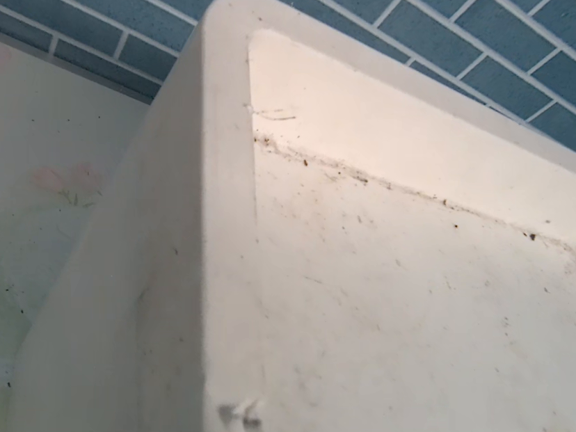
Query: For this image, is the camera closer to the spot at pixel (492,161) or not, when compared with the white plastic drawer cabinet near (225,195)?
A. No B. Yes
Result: A. No
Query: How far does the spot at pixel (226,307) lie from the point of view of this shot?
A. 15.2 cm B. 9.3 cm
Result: B. 9.3 cm
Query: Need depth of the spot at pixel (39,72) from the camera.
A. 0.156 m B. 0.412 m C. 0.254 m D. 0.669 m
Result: B. 0.412 m
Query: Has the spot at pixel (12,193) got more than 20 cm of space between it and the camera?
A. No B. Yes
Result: B. Yes
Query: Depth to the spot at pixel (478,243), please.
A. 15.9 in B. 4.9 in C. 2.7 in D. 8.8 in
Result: D. 8.8 in
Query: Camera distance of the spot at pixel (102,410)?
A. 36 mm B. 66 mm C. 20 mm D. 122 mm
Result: D. 122 mm
